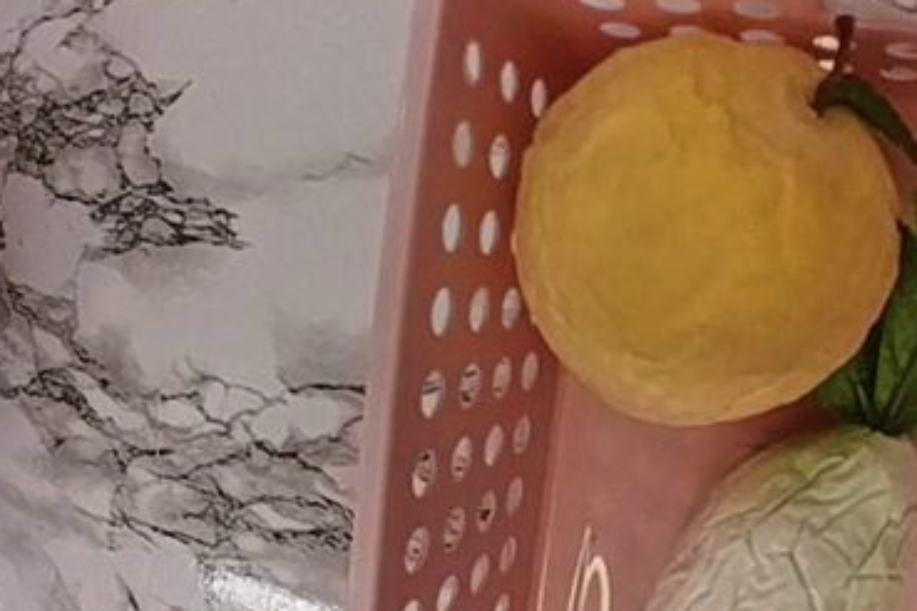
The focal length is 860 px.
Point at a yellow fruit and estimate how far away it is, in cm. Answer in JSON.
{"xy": [707, 224], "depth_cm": 12.9}
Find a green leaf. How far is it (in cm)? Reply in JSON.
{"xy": [846, 90], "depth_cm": 14.4}
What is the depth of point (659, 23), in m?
0.16
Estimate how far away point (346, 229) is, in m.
0.24
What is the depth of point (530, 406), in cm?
19.7
